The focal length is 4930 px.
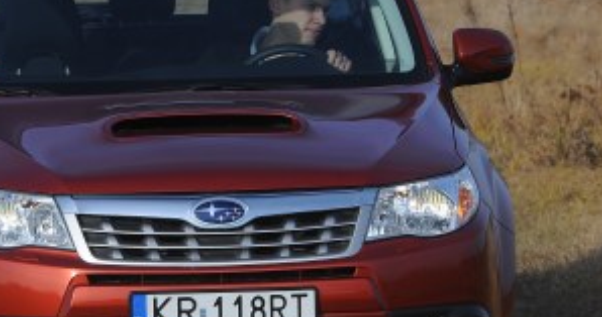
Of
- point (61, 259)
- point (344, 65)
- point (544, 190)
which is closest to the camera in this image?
point (61, 259)

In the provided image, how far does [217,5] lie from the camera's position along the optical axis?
580 inches

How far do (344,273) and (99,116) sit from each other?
4.42 ft

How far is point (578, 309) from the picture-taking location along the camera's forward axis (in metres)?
18.5

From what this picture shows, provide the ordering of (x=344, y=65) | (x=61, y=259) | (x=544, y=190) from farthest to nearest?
(x=544, y=190), (x=344, y=65), (x=61, y=259)

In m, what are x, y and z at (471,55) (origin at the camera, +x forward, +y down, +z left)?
(14.15, -0.30, -0.49)

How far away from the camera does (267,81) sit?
45.8 ft

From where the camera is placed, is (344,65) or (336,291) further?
(344,65)

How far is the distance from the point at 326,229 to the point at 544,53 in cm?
2878

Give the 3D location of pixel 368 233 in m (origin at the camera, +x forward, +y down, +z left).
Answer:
(12.02, 0.18, -0.16)

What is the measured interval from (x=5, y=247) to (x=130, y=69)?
7.44 ft

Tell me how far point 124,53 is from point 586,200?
8.67 metres

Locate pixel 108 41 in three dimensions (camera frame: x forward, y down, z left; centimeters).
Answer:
(1440, -34, 56)

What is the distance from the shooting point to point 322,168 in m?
12.1

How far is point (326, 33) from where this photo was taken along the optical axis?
47.7ft

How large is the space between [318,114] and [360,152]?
0.72 m

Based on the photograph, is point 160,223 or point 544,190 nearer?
point 160,223

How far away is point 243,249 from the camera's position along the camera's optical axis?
39.1 feet

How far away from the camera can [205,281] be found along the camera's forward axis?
11860 mm

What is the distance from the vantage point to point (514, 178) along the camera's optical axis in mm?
24800

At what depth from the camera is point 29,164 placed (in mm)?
12245

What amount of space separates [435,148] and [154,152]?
0.80 meters

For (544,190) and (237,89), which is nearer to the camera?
(237,89)
